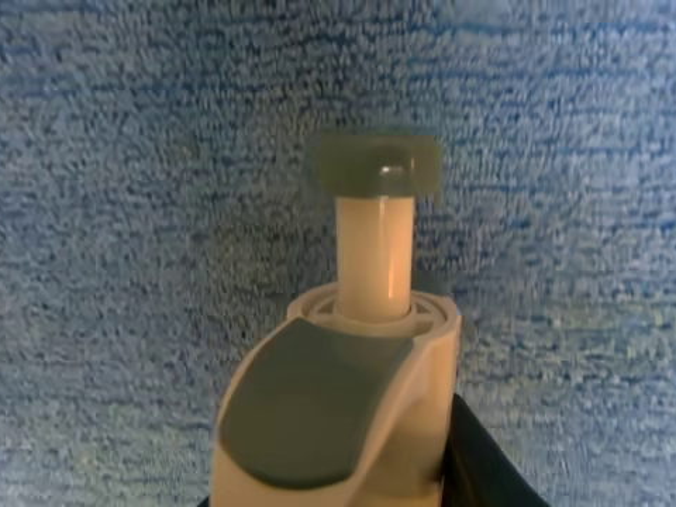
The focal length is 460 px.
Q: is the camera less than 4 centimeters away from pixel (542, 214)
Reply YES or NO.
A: NO.
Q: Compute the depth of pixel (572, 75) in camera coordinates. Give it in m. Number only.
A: 0.078
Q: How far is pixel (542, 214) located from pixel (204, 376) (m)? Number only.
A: 0.086
